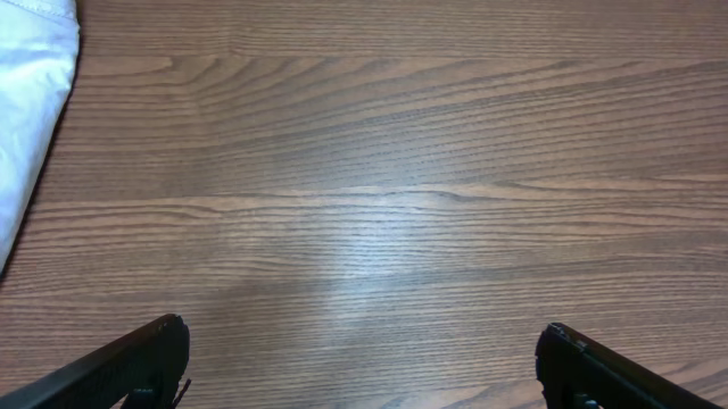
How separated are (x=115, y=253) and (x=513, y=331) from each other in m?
0.316

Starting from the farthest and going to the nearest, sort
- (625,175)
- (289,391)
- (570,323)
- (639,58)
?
(639,58) → (625,175) → (570,323) → (289,391)

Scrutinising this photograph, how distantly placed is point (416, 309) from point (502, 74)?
0.755ft

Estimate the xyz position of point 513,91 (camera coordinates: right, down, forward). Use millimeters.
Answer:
(139, -107, 344)

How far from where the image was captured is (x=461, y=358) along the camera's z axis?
11.39 inches

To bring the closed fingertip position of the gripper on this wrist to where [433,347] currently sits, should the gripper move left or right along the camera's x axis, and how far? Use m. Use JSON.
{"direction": "right", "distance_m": 0.055}

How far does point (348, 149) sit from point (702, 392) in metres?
0.359

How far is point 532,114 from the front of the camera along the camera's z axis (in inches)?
13.41

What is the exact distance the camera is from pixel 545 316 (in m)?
0.304

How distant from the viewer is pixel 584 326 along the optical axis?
1.004ft

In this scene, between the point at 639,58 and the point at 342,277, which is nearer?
the point at 342,277

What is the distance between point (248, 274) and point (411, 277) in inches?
5.01

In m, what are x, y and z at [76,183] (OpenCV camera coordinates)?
(-0.222, -0.017, 0.282)

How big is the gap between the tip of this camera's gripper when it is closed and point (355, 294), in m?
0.198

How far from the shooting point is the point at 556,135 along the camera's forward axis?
1.113 feet

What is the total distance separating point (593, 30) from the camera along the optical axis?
1.209 feet

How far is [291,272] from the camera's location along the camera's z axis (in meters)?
0.287

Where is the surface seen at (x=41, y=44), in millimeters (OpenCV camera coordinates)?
(-244, -122, 276)

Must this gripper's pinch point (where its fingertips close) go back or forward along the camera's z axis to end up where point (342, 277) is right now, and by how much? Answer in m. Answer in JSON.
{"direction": "forward", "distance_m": 0.196}

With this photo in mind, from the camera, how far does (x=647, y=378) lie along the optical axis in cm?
6.4

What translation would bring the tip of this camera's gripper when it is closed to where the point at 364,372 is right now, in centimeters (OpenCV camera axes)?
(0.1, 9.2, 18.4)

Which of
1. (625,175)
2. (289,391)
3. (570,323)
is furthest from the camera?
(625,175)

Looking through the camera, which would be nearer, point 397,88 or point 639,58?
point 397,88

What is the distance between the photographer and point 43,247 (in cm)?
27.0

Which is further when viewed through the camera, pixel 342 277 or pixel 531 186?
pixel 531 186

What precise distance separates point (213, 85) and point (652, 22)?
17.37 inches

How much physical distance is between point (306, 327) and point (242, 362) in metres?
0.052
